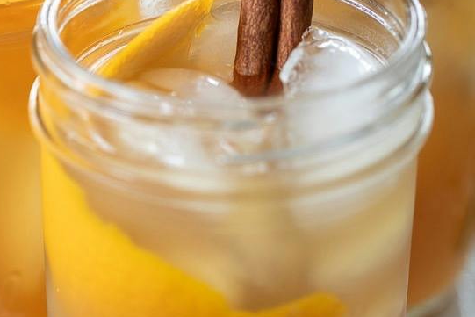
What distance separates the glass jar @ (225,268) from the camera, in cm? 40.4 centimeters
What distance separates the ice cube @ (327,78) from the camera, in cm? 41.1 centimeters
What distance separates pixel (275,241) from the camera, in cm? 40.3 centimeters
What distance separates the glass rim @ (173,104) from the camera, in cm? 39.5 centimeters
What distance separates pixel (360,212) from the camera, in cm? 40.8 centimeters
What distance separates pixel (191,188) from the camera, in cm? 39.7 centimeters
